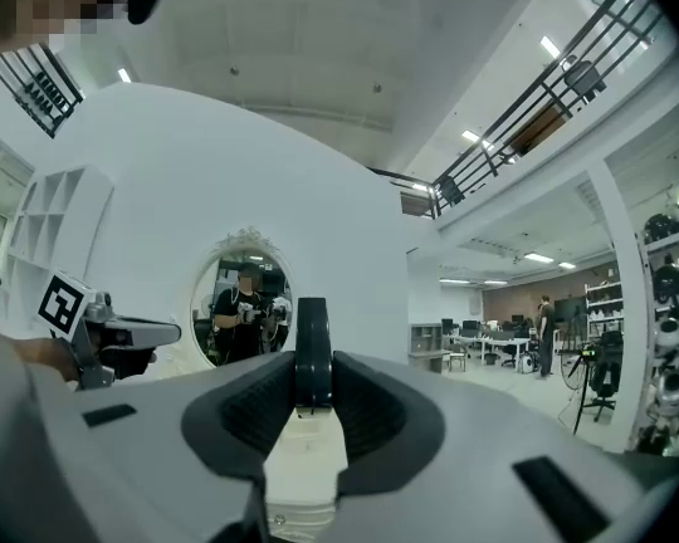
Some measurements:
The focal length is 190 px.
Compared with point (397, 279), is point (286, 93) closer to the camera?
no

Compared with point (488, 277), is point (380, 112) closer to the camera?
yes

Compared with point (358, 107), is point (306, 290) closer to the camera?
yes

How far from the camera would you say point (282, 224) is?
0.86 meters

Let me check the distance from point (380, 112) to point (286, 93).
2.21 meters

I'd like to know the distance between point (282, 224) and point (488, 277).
6.03 meters

